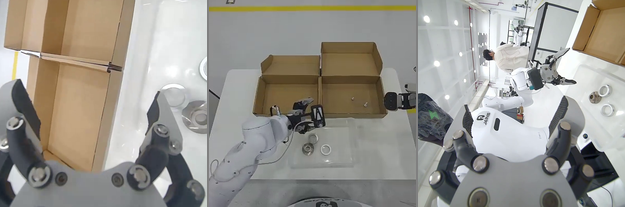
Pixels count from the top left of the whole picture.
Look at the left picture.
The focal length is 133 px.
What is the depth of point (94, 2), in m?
0.335
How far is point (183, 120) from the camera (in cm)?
23.1
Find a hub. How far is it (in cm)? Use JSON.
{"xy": [202, 117], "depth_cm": 20.6}
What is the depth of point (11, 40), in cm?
49.2
